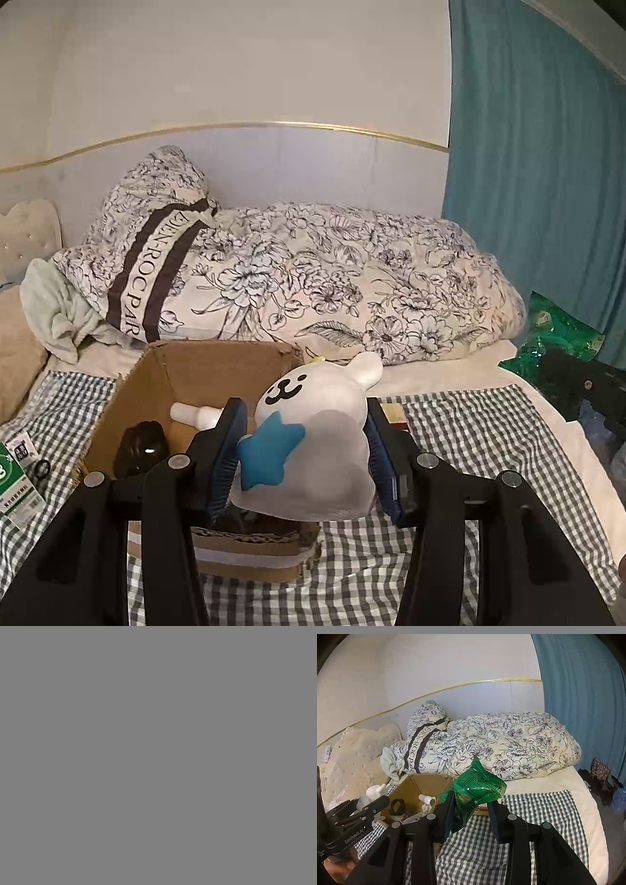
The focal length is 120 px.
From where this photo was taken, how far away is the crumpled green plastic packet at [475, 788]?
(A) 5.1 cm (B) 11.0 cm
B
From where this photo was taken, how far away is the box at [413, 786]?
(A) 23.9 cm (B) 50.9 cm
B
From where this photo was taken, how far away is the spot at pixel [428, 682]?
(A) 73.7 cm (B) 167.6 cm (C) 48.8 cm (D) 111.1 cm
D
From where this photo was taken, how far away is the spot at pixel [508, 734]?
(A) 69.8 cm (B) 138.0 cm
A
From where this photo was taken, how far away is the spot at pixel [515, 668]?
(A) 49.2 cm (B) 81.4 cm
B
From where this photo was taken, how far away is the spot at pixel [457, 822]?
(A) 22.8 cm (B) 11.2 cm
B
